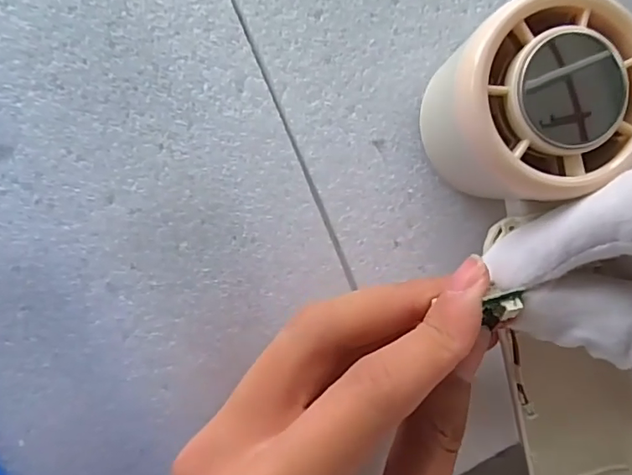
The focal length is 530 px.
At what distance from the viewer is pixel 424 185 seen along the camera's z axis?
0.184 metres

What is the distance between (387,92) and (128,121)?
0.087 m

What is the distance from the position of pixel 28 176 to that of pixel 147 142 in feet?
0.127

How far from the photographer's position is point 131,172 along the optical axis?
0.179 meters

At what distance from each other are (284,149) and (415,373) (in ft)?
0.291

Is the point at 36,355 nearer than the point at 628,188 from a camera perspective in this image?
No

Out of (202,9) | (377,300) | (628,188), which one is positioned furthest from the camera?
(202,9)

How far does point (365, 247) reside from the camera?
18.3cm

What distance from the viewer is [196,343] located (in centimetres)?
18.4

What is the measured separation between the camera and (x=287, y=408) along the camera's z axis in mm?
141

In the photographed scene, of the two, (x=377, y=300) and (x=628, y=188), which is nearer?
(x=628, y=188)

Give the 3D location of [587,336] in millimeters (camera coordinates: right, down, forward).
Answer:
(77, 28, 142)

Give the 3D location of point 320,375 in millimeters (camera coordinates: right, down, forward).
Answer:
(2, 38, 143)

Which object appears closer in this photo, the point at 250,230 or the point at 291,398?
the point at 291,398

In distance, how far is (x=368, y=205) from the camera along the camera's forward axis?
183 mm

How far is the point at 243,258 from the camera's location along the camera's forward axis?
0.183m

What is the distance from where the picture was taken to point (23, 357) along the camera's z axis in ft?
0.599

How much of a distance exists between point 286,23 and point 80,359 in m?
0.131

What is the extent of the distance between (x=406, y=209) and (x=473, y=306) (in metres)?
0.056

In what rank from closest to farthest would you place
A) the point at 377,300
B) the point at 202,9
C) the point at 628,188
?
the point at 628,188 → the point at 377,300 → the point at 202,9

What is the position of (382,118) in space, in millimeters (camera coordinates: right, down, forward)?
(24, -41, 183)

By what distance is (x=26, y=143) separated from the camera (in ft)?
0.582

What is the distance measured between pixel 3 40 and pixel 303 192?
103 millimetres
